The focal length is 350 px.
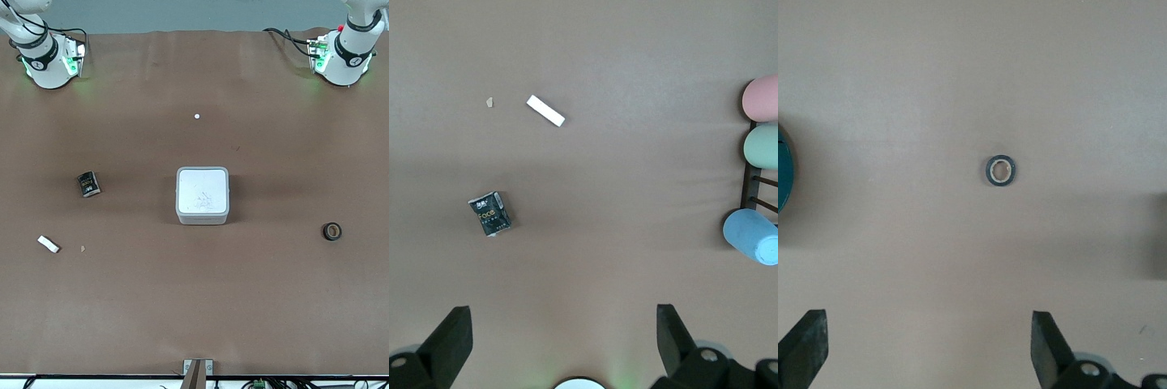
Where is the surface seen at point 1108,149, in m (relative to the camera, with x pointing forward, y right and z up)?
(0.614, 0.233, 0.076)

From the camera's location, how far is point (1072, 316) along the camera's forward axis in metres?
0.644

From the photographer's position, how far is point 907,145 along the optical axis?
0.607 m

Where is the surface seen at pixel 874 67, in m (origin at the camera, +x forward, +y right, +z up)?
(0.591, -0.169, 0.218)

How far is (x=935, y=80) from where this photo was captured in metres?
0.596

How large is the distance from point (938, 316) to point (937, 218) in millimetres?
185

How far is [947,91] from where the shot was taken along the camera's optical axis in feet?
1.962

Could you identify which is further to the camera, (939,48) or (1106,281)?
(1106,281)

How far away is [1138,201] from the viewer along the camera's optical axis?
0.624 metres

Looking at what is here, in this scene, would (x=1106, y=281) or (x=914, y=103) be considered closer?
(x=914, y=103)

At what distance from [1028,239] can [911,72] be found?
355 millimetres

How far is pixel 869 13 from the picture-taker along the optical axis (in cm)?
58.1

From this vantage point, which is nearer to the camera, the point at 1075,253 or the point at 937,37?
the point at 937,37

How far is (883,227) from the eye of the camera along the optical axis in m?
0.621

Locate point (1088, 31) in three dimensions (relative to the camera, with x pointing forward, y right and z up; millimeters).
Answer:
(592, 192, 270)

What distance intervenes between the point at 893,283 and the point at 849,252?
3.88 inches

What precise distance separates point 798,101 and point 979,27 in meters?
0.338

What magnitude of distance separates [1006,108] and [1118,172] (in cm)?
22.5

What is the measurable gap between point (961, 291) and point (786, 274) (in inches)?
13.00

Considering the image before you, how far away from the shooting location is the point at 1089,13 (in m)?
0.588

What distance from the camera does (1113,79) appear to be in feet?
1.972
